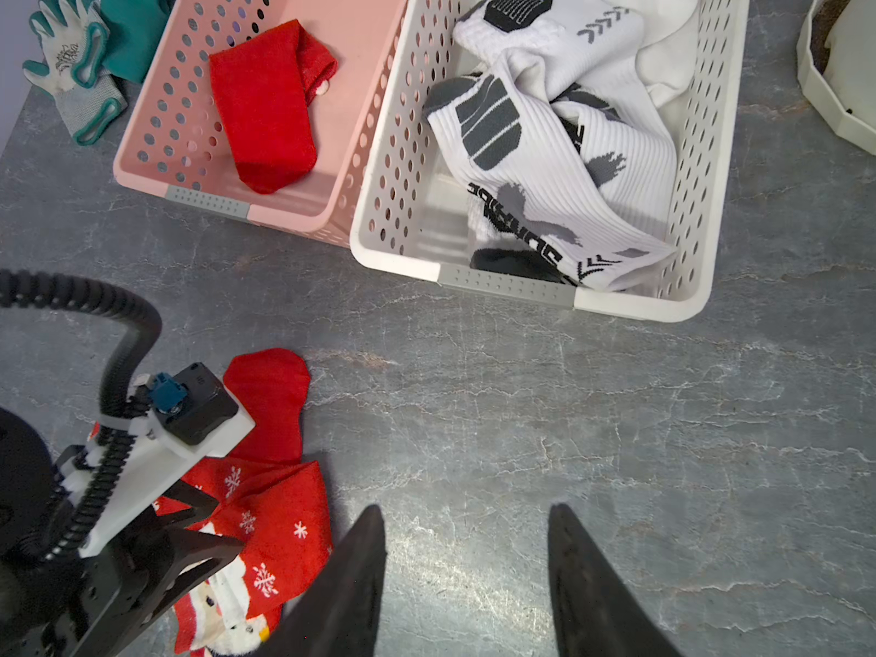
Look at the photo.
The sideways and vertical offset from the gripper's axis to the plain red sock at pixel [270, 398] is 0.170 m left and 0.112 m down.
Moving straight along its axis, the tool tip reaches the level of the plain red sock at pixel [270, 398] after 0.194 m.
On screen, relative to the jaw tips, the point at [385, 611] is lower.
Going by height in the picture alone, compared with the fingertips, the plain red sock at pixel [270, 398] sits higher.
